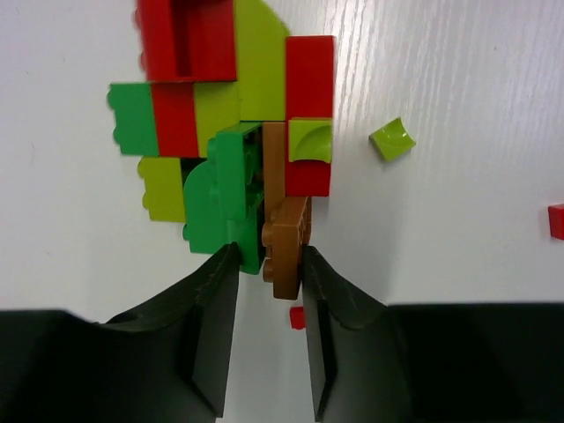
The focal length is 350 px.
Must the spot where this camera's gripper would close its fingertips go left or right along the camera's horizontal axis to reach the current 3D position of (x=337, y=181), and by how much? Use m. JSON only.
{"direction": "right", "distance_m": 0.034}

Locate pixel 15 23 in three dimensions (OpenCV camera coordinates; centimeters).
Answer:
(-15.4, -10.7, 19.5)

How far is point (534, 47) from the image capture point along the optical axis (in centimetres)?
15.9

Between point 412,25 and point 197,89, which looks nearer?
point 197,89

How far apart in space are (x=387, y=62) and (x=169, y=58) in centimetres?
10.4

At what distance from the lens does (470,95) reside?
0.546 ft

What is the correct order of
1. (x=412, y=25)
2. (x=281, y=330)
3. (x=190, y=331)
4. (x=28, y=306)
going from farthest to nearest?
(x=28, y=306)
(x=281, y=330)
(x=412, y=25)
(x=190, y=331)

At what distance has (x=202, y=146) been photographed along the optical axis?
0.148 meters

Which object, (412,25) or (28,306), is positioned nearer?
(412,25)

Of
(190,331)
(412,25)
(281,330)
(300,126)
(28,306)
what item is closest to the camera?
(190,331)

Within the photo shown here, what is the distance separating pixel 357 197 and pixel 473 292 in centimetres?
7.9

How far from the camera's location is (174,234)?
20.2cm

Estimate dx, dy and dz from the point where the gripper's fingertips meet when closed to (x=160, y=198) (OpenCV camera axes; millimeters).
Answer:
(-52, -25, 14)

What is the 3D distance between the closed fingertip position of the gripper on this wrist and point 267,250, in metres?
0.004

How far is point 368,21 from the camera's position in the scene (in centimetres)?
16.8

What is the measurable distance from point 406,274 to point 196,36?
0.497 feet

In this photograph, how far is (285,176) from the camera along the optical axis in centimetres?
14.3

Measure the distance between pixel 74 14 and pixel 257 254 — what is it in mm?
170

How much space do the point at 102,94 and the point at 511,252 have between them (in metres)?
0.237

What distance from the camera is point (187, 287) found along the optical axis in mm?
97

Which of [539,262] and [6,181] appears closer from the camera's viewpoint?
[539,262]

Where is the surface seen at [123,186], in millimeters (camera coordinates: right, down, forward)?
(-95, -15, 202)

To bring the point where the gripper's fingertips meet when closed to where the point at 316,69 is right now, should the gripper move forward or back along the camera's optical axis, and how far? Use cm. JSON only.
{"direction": "back", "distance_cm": 1.8}

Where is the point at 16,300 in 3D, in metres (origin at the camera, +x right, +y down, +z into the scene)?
(-0.179, 0.059, 0.227)

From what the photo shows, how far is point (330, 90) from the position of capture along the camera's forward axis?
0.133 m

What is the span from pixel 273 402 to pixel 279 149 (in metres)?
0.159

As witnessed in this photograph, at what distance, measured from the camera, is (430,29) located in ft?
0.540
